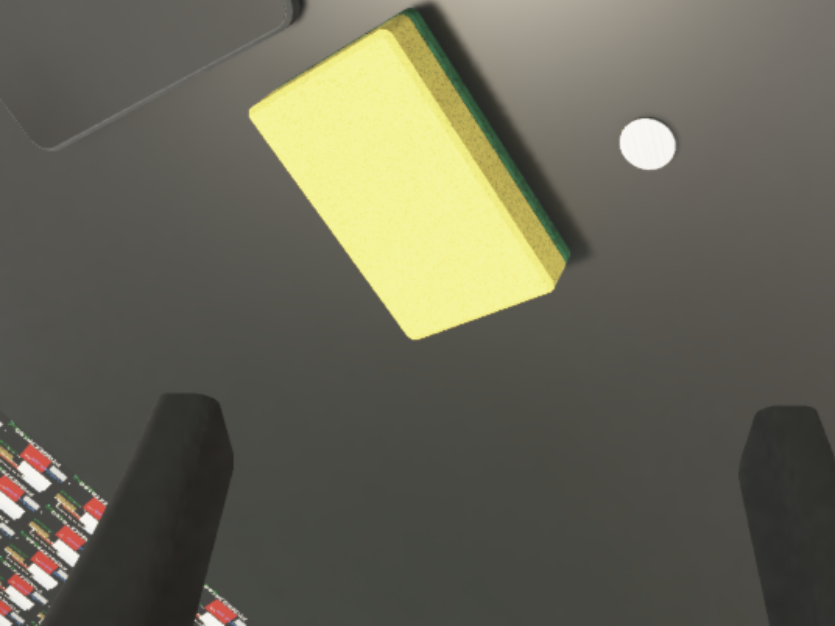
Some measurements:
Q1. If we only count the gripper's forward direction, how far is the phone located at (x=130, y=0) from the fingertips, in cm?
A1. Looks like 25.7 cm.

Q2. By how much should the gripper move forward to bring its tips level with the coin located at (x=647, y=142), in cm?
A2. Roughly 19.7 cm ahead of the tips.

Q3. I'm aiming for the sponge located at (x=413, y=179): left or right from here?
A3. Left!

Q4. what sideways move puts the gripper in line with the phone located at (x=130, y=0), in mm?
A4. Should be 137 mm left.

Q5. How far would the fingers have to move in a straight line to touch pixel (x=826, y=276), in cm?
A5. It measures 24.8 cm.

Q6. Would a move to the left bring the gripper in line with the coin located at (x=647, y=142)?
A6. Nope

